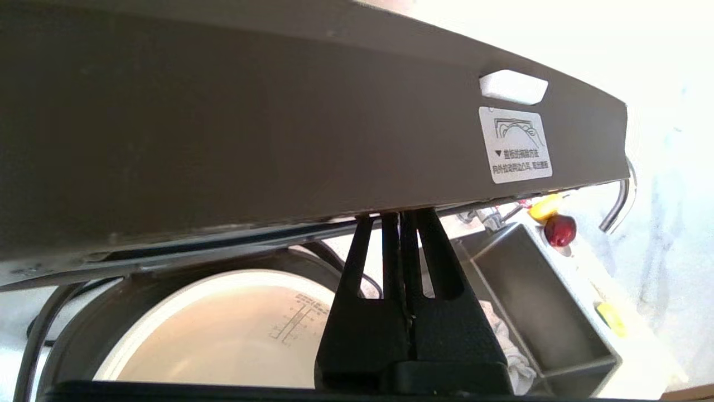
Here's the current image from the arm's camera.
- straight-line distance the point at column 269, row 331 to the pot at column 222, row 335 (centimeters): 5.4
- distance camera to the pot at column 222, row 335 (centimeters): 40.6
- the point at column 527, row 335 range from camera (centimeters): 100.7
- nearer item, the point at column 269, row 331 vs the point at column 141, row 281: point at column 141, row 281
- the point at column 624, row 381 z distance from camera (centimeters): 79.4
